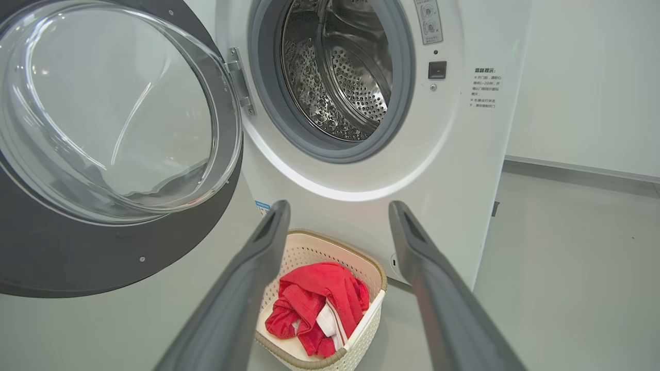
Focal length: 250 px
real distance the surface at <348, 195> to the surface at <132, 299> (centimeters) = 65
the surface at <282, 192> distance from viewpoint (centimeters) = 63
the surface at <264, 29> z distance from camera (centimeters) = 42
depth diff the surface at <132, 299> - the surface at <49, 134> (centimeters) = 41
